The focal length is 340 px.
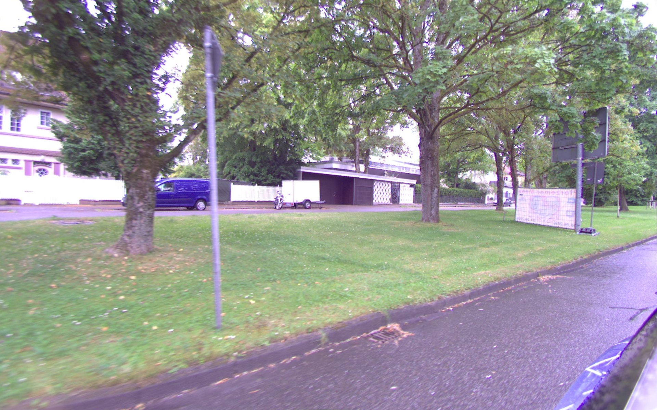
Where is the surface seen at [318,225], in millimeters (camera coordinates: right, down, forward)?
(-220, 855, 12376)

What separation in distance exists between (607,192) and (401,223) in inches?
1939

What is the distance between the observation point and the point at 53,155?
2451cm

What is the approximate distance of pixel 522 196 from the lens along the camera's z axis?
17830 mm

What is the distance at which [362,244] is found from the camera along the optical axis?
31.2ft

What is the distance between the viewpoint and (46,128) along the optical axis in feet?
80.0

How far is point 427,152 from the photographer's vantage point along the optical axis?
45.3 feet

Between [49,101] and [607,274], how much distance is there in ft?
44.7

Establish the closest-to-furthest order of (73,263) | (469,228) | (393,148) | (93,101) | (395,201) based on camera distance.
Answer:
(73,263) < (93,101) < (469,228) < (393,148) < (395,201)

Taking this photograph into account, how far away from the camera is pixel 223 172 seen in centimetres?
3084

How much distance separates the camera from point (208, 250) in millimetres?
7415

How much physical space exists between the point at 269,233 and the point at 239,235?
0.96 m

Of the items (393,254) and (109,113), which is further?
(393,254)

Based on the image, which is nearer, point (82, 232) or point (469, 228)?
point (82, 232)

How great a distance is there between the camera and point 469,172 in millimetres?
69236

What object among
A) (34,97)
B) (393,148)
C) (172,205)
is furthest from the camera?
(393,148)

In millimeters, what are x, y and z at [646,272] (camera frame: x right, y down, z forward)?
(7236, 1536, 7631)

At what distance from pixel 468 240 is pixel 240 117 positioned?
7884mm

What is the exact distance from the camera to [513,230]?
13.5 meters

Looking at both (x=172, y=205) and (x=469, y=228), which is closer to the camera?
(x=469, y=228)

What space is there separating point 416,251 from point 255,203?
20.6 meters

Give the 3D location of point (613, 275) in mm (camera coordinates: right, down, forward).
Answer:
(6230, 1549, 7307)

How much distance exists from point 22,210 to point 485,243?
18.9m
